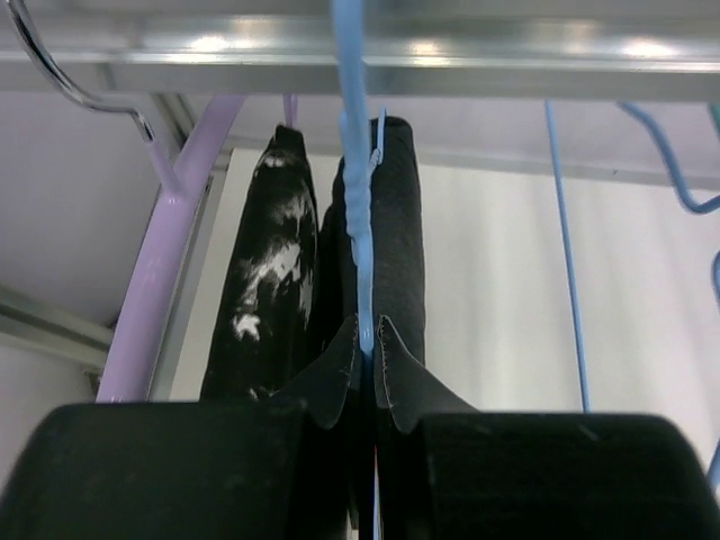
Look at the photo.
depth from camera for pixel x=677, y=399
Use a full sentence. From where the picture was taken, pixel x=677, y=399 is about 503 millimetres away.
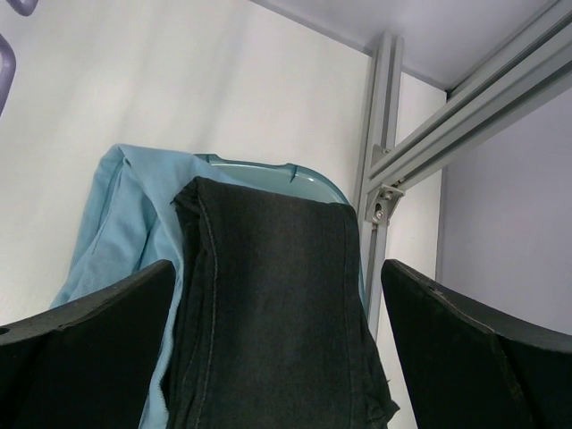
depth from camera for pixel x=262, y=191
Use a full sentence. From where the picture was taken, pixel x=262, y=191 is about 311 millimetres away.
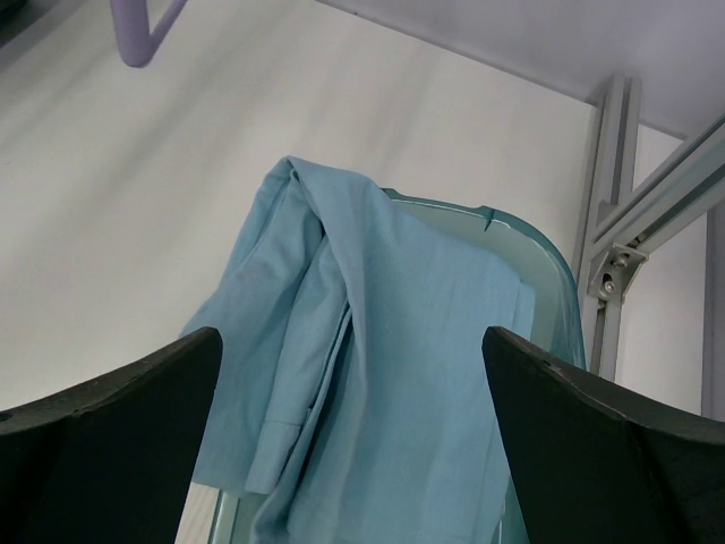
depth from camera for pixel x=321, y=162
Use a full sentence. From where the picture was taken, pixel x=321, y=162 is about 512 millimetres away.
